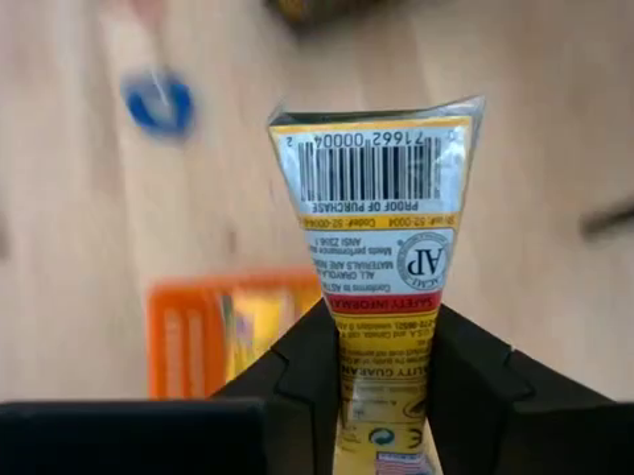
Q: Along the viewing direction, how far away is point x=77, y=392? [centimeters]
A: 30.3
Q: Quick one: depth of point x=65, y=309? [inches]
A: 12.3
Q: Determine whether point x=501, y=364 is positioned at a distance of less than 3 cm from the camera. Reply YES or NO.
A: NO
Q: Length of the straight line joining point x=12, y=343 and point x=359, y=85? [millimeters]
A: 315
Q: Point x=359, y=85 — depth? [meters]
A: 0.317
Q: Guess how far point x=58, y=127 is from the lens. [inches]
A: 13.3
